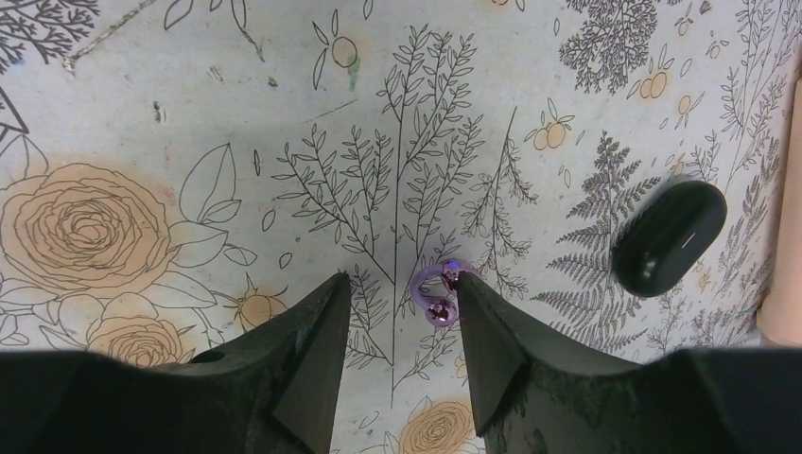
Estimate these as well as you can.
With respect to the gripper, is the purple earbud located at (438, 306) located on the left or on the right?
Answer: right
